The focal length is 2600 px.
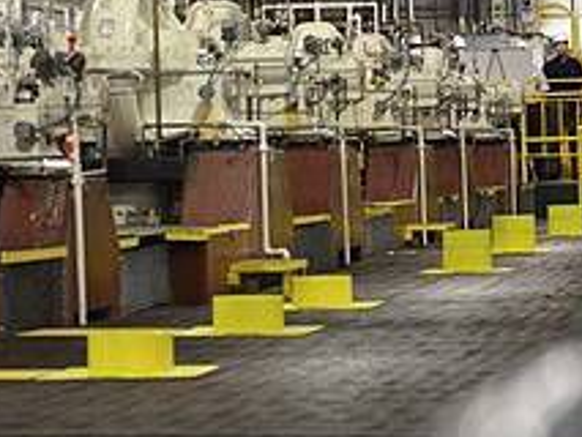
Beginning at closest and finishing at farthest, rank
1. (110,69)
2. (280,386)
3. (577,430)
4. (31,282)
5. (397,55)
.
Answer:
(577,430) → (280,386) → (31,282) → (110,69) → (397,55)

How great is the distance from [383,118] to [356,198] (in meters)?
3.02

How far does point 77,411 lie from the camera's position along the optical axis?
853 centimetres

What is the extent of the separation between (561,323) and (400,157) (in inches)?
358

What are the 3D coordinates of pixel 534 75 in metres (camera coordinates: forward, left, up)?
(29.93, -2.78, 1.64)

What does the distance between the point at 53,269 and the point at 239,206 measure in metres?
3.06

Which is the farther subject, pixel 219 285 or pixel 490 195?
pixel 490 195

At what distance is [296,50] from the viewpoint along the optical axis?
1882cm

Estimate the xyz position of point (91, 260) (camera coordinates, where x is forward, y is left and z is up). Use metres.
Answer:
(13.34, 1.03, -0.22)

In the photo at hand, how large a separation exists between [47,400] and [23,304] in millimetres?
3653

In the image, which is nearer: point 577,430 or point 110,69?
point 577,430

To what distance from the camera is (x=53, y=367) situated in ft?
34.1

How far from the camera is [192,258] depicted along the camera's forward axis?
48.5ft

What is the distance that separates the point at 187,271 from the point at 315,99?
14.1 feet

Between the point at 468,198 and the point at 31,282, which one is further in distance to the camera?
the point at 468,198

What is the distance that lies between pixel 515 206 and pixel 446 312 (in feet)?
42.4

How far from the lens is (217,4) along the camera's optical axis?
58.7 feet

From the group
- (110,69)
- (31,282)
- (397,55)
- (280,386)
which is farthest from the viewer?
(397,55)

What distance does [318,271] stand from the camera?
1731 cm

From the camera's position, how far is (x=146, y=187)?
16239 millimetres

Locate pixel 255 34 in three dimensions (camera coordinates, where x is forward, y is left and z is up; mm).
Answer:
(18727, 256, 1329)

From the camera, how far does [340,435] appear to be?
25.1 feet

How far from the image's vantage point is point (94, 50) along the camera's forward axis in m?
15.6
